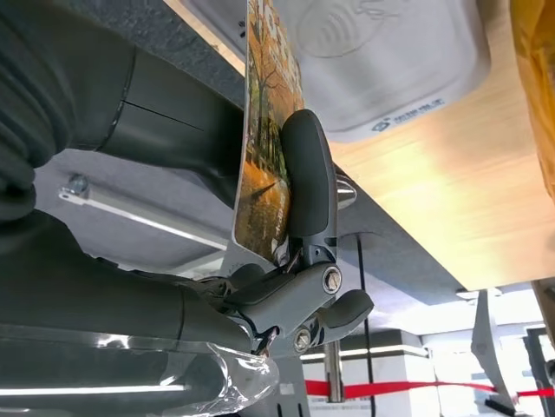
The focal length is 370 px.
between point x=428, y=186 and point x=180, y=228 which is further from camera
Reply in plain English.
Farther: point x=180, y=228
How far is it from point x=501, y=165 over to point x=202, y=228? Reply in plain English.
Roughly 1.979 metres.
Point x=222, y=213 — depth? Reply in plain English.
That's 2.041 metres.
Checking: how far is point x=507, y=171 from my camera right now? Reply in plain English.
Close to 0.275 metres.
In the actual world, point x=428, y=186 is how far from point x=529, y=194? Reply in plain English.
Roughly 0.090 metres.
Give an estimate of the distance between point x=507, y=171 and point x=222, y=213. Reply in plain English.
~1.828 metres
From the camera, how far is point x=501, y=165? Reply in plain English.
Depth: 0.268 metres.
